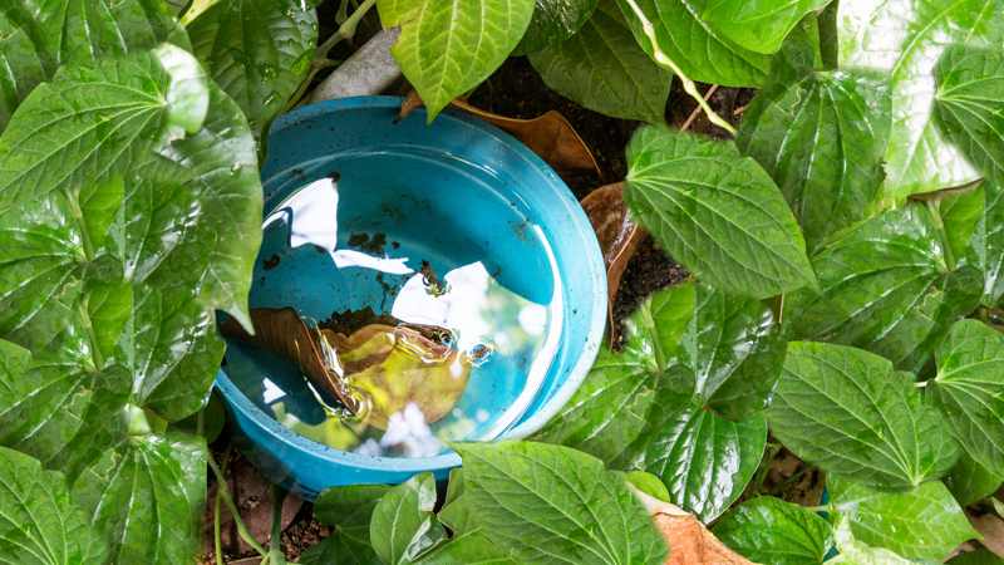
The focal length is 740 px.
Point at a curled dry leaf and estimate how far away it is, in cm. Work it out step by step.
Location: (365, 363)
Opposite edges: (225, 325), (463, 391)
Apparent size = √((463 − 225)² + (391 − 325)²) = 247 px
True size ≈ 15.6 cm
Depth = focal length × true size ÷ apparent size = 740 × 15.6 ÷ 247 = 46.7 cm
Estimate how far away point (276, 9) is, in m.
0.315
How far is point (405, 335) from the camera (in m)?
0.482
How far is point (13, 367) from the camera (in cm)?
30.5
